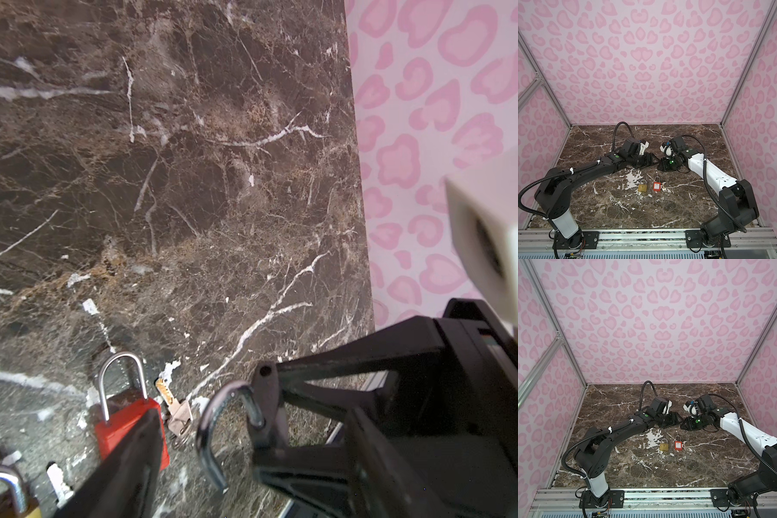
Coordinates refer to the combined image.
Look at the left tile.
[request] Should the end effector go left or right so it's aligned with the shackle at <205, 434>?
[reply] left
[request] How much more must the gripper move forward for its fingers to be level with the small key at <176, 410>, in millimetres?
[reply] 99
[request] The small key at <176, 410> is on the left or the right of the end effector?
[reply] left
